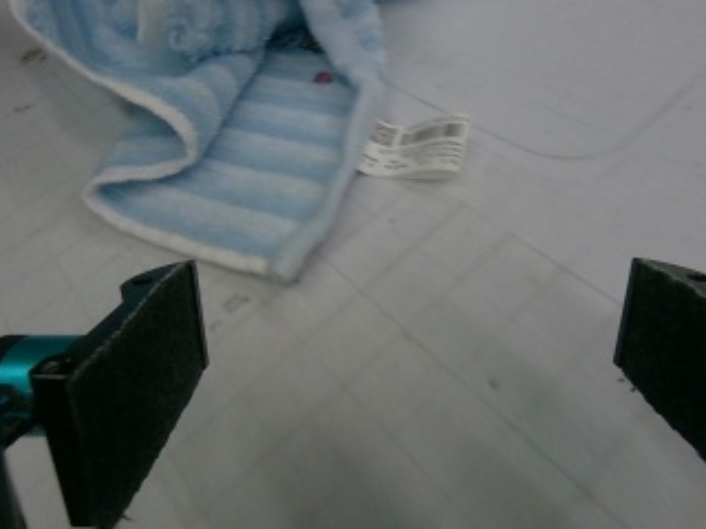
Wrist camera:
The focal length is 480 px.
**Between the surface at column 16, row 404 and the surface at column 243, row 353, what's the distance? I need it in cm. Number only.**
7.6

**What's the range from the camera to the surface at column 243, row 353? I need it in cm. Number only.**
13.9

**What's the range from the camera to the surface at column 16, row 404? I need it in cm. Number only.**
6.5

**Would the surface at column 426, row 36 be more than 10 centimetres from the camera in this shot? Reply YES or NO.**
YES.

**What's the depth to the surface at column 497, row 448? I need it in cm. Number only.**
11.4

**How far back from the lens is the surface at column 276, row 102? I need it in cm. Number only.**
20.6

